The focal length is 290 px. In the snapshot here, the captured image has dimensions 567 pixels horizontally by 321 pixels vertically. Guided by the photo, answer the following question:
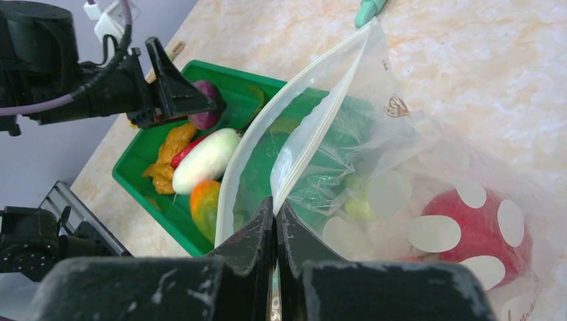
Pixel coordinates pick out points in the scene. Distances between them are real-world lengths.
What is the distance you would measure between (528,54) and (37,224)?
0.661 metres

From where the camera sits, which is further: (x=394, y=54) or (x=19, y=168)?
(x=19, y=168)

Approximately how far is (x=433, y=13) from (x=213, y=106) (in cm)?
33.5

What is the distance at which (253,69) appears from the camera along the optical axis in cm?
52.4

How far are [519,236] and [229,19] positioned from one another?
64.1 cm

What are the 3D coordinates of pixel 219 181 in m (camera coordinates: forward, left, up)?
(0.429, 0.095, -0.028)

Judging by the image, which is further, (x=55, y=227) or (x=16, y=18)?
(x=55, y=227)

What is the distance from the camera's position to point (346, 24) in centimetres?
46.5

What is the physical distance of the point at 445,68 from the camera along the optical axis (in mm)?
353

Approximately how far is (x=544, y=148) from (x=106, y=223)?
647mm

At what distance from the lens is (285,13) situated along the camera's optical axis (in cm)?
55.3

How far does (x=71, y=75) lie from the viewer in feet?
0.949

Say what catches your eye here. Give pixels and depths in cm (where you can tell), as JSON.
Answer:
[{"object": "zip-top bag", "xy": [401, 154]}, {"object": "white radish", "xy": [204, 160], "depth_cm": 40.5}]

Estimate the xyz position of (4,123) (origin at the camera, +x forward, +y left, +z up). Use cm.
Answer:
(27.9, 27.3, 3.8)

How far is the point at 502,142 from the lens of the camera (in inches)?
11.41

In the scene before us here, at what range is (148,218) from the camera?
48.6 centimetres

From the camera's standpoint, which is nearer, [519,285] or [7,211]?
[519,285]

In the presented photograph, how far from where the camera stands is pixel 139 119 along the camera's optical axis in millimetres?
387
